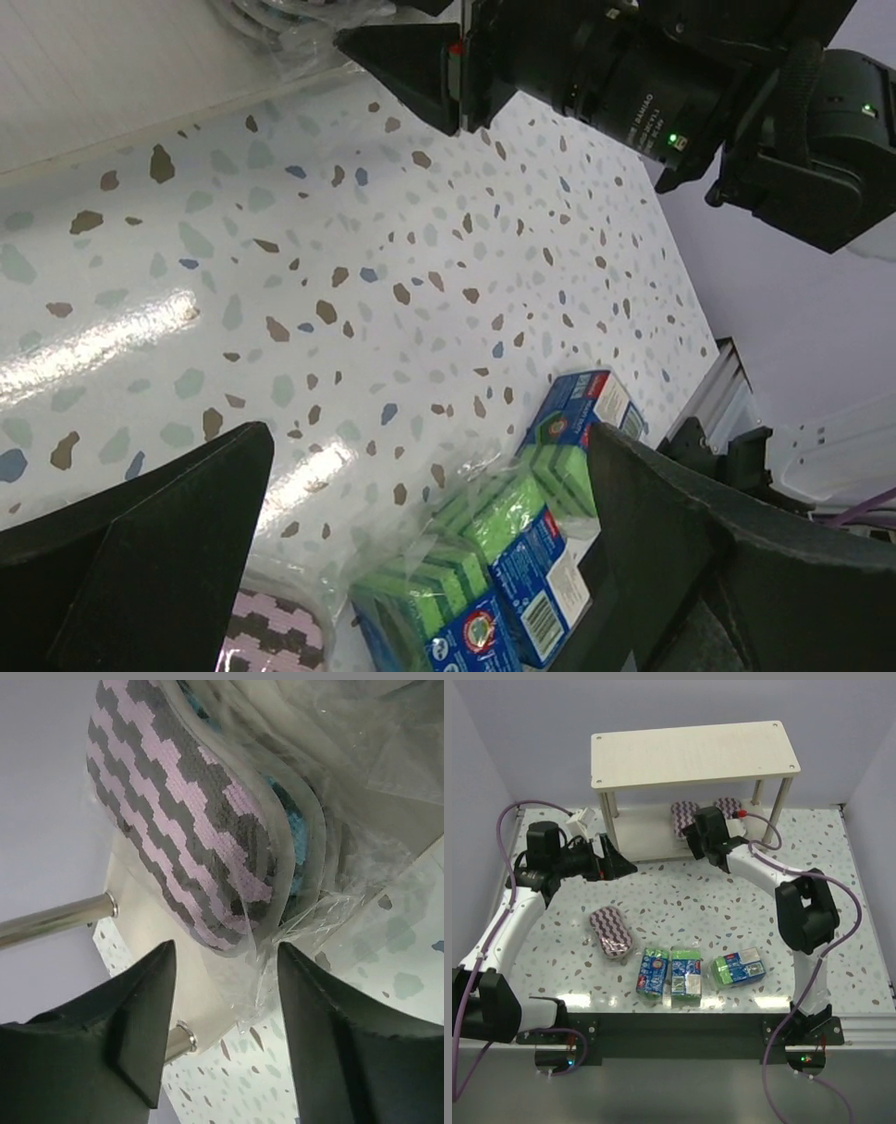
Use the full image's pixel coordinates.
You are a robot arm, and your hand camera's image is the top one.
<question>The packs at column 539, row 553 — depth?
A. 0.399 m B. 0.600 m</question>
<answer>A</answer>
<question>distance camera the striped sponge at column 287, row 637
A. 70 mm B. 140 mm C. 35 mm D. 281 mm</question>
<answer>D</answer>
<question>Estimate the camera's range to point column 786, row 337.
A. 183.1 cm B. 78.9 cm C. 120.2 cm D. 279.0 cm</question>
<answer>B</answer>
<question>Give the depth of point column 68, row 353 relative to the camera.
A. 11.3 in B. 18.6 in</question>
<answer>A</answer>
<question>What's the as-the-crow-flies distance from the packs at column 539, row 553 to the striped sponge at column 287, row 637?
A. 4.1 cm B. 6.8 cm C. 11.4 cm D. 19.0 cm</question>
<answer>D</answer>
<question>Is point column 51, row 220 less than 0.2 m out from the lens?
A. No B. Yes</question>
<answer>A</answer>
